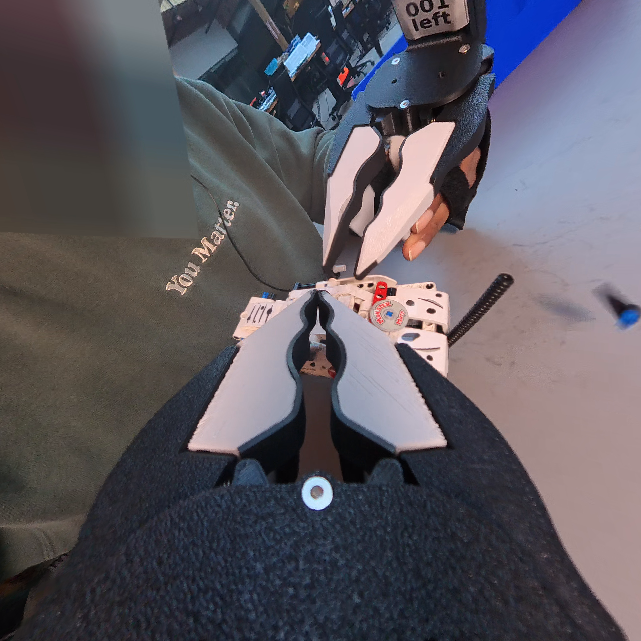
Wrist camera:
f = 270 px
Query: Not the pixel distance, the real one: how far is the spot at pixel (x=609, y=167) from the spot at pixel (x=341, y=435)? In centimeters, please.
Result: 28.9 cm
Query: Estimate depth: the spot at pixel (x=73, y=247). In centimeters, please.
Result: 22.9 cm
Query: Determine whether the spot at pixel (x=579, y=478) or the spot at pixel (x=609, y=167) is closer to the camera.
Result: the spot at pixel (x=579, y=478)
